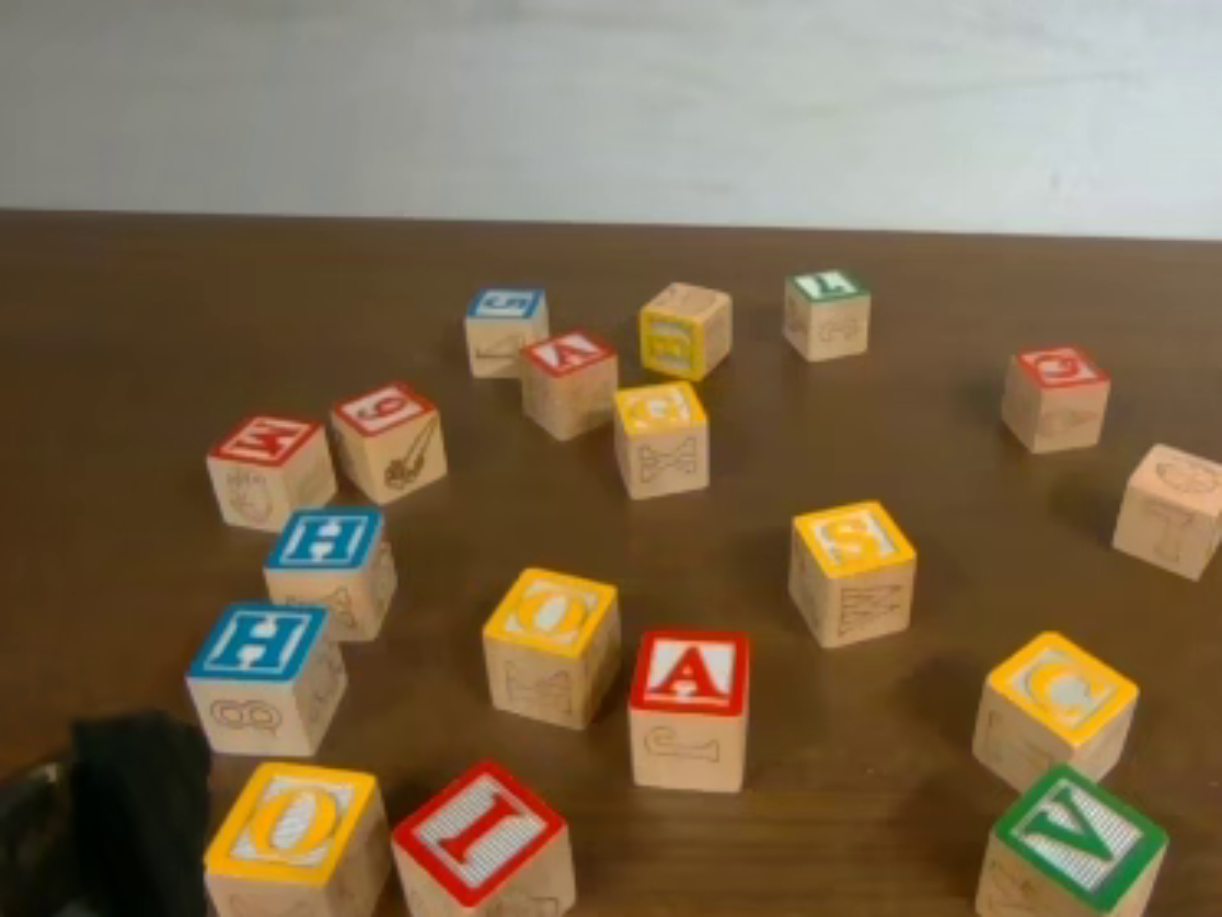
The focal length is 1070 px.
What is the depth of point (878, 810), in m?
0.286
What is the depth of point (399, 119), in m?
0.605
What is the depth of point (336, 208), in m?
0.636
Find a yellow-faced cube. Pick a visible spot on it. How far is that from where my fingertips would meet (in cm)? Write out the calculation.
Where the fingertips would meet: at (720, 761), depth ~ 9.5 cm
Yellow-faced cube: at (550, 632), depth ~ 30.0 cm
Forward = object depth - fingertip depth = 30.0 - 9.5 = 20.5 cm
Right of the fingertips ~ -5.0 cm
Down from the fingertips ~ 3.6 cm
Distance = sqrt(forward**2 + right**2 + down**2) = sqrt(20.5**2 + (-5.0)**2 + 3.6**2) = 21.4 cm
